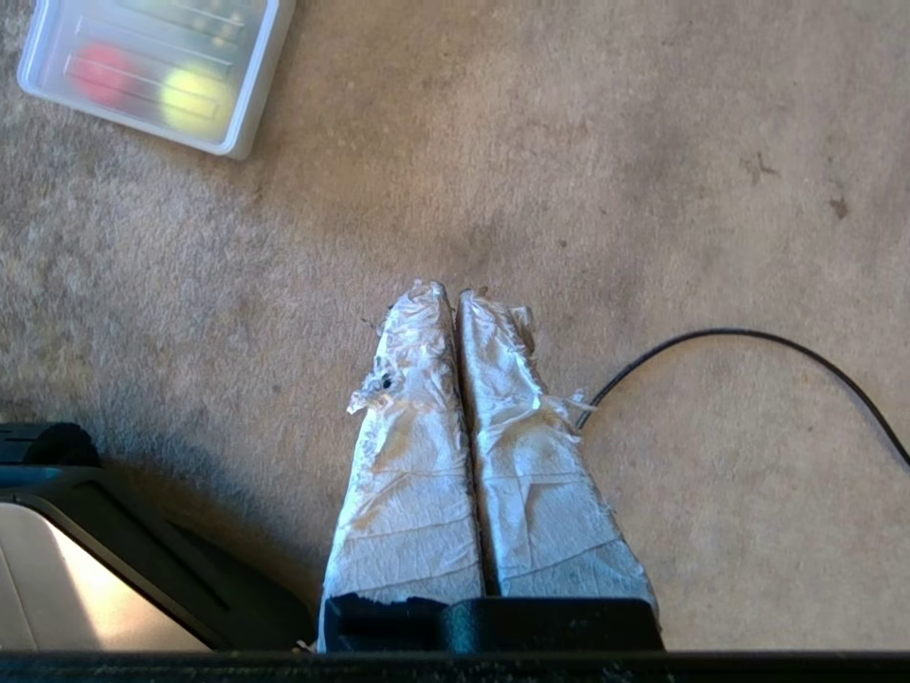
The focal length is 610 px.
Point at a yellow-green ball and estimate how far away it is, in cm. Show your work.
Position in the image: (196, 96)
Edges: (160, 94), (231, 109)
Apparent span = √((231 − 160)² + (109 − 94)²) = 73 px
Actual span ≈ 6.1 cm
Distance = focal length × actual span / apparent span = 610 × 6.1 / 73 = 51.0 cm
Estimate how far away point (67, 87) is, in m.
0.487
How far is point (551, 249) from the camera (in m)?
0.560
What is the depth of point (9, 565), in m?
0.336
